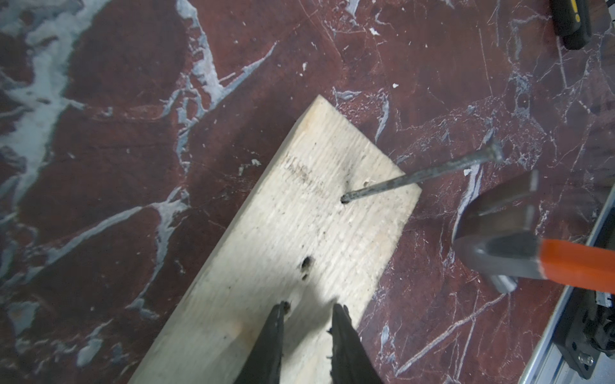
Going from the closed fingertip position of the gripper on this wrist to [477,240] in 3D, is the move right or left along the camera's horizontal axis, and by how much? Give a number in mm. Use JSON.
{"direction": "right", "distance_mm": 95}

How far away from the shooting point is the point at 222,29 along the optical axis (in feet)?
0.420

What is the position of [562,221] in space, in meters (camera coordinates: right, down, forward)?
(0.292, 0.033, 0.246)

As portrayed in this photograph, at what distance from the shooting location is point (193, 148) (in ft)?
0.401

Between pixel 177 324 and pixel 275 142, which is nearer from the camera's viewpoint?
pixel 177 324

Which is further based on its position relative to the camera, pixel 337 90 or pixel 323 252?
pixel 337 90

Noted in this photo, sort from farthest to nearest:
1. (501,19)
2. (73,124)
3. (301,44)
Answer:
(501,19) → (301,44) → (73,124)

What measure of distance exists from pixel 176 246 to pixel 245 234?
53 millimetres

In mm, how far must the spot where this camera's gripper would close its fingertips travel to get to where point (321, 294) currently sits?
12

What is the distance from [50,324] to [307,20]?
21.1 centimetres

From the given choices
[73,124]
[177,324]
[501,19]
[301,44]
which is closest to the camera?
[177,324]

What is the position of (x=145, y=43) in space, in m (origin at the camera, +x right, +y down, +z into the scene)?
(-0.086, -0.073, 0.115)

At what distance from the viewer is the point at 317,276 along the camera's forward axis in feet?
0.343

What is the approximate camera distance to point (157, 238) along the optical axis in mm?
116

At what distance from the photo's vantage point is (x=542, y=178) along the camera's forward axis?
234 millimetres

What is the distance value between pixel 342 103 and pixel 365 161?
59mm

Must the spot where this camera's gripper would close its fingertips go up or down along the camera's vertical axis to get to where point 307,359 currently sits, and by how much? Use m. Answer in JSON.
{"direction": "down", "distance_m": 0.024}

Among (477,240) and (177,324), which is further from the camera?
(477,240)

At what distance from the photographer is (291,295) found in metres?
0.100

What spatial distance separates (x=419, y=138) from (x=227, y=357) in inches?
7.32

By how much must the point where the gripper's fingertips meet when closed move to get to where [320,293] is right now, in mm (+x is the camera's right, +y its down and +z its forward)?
(6, -4, 10)

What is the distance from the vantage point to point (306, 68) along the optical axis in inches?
5.72

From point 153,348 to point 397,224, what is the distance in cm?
12.3

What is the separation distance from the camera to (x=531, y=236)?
110 mm

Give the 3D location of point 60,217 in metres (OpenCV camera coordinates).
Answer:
(-0.118, 0.012, 0.103)

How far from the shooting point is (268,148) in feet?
0.447

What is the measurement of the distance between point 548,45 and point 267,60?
0.321 metres
